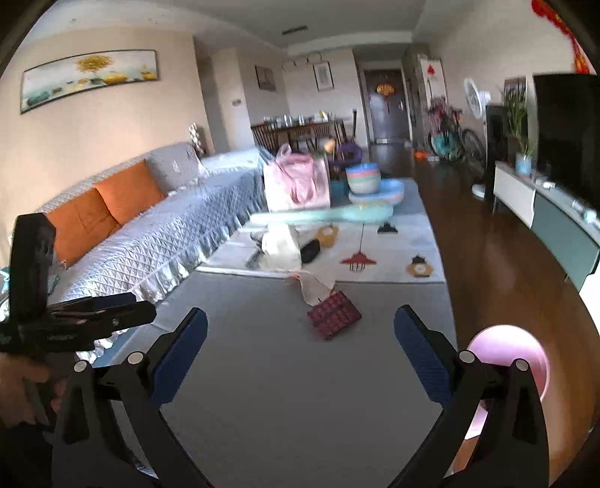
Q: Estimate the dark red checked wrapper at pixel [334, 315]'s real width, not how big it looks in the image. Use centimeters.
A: Roughly 7.5 cm.
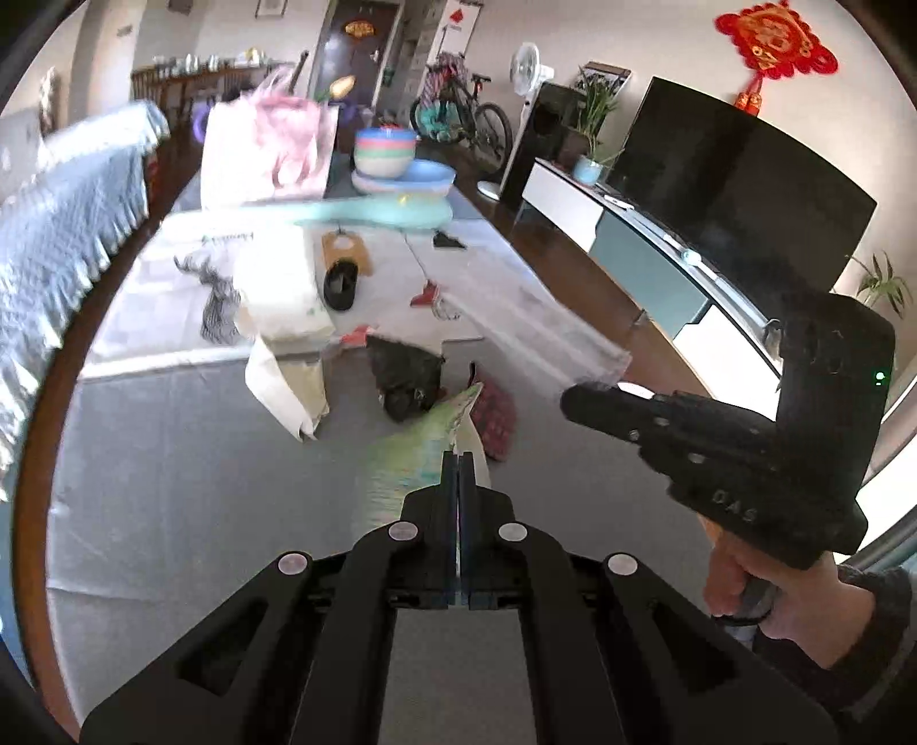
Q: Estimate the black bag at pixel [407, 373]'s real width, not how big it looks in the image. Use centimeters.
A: Roughly 5.0 cm.
